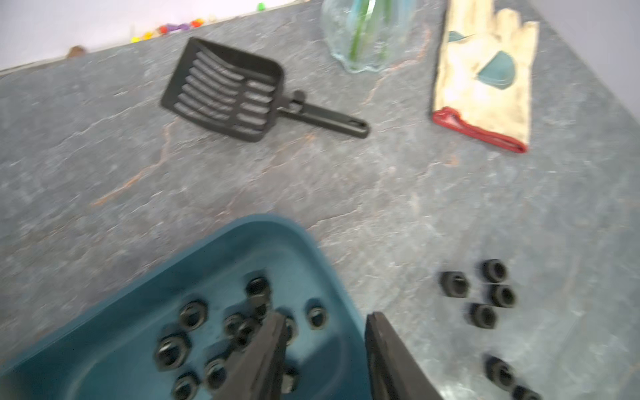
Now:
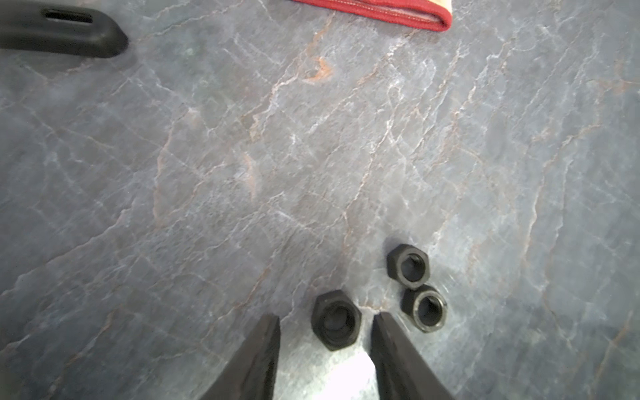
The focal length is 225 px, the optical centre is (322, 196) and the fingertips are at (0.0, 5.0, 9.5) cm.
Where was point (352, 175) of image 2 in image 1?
[466, 216]
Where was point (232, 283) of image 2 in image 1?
[402, 252]
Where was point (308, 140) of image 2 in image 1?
[443, 193]
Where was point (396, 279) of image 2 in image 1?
[486, 276]
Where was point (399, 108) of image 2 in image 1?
[493, 188]
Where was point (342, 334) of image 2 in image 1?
[458, 292]
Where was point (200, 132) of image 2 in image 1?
[394, 178]
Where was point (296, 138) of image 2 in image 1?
[438, 191]
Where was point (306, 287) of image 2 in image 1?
[438, 265]
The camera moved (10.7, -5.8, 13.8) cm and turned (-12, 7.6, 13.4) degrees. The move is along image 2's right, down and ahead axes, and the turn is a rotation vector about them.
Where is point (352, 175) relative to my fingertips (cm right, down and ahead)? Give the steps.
Same point in image 1: (466, 216)
Lens distortion: small
With the camera's turn undone = (466, 216) rotated by (12, -7.6, -13.4) degrees = (425, 140)
Parallax in x = 425 - 352 = 73 px
Pixels from centre = 425 - 322 = 103 px
Depth = (focal length * move right - pixels from centre * move ahead) / parallax = (225 * 10.7 - 103 * 13.8) / 73 = (2407.5 - 1421.4) / 73 = 986.1 / 73 = 13.5 cm
Right of the camera = (x - centre x) * depth / focal length = (352 - 322) * 13.5 / 225 = 1.8 cm
Down from the camera = (y - centre y) * depth / focal length = (175 - 196) * 13.5 / 225 = -1.3 cm
Offset = (right, down, depth) - fingertips = (1.8, -1.3, 13.5) - (0.0, 5.0, 9.5) = (1.8, -6.3, 4.0) cm
Is that point where the fingertips would close? no
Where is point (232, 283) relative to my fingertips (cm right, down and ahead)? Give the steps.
Same point in image 1: (402, 252)
Lens distortion: small
With the camera's turn undone = (402, 252) rotated by (12, -7.6, -13.4) degrees = (373, 188)
Parallax in x = 373 - 232 = 141 px
Pixels from centre = 373 - 322 = 51 px
Depth = (focal length * move right - pixels from centre * move ahead) / parallax = (225 * 10.7 - 51 * 13.8) / 141 = (2407.5 - 703.8) / 141 = 1703.7 / 141 = 12.1 cm
Right of the camera ~ -4.9 cm
Down from the camera ~ 4.4 cm
Offset = (right, down, depth) - fingertips = (-4.9, 4.4, 12.1) - (0.0, 5.0, 9.5) = (-4.9, -0.6, 2.6) cm
Is that point where the fingertips would close? no
